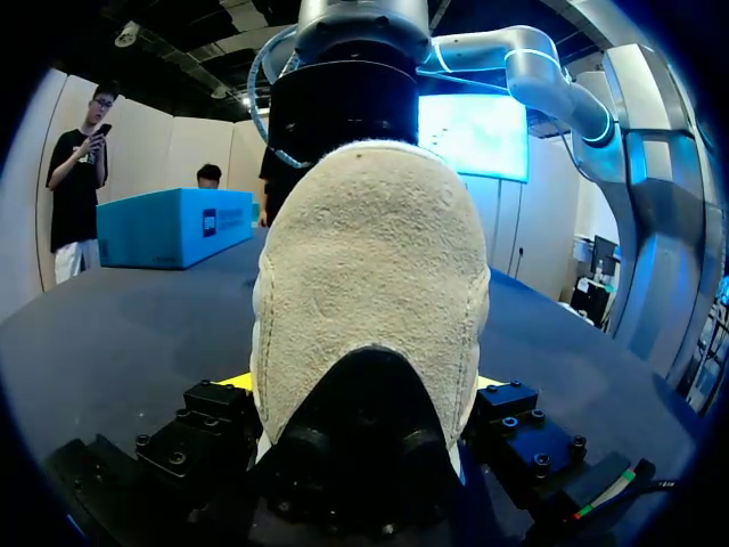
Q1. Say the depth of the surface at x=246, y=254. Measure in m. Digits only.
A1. 0.463

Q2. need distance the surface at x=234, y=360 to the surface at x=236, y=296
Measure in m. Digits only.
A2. 0.127

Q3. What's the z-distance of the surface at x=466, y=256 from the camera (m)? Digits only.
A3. 0.066

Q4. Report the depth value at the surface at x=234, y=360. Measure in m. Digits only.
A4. 0.151

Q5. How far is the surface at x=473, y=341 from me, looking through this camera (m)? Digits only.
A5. 0.067

